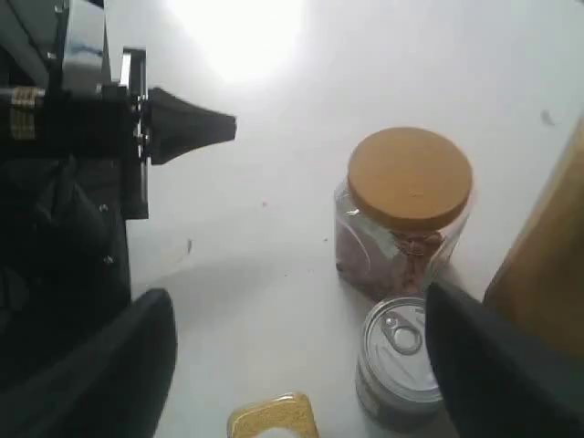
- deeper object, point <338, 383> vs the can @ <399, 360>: point <338, 383>
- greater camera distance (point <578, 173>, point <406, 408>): point <406, 408>
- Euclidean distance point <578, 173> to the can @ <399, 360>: 15.6 cm
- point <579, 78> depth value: 62.7 cm
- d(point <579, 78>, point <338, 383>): 53.4 cm
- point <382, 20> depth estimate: 74.7 cm
